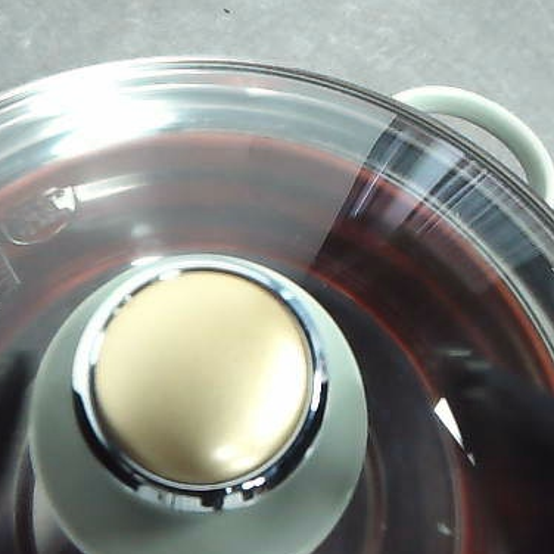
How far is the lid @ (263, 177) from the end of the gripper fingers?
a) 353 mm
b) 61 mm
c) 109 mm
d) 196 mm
c
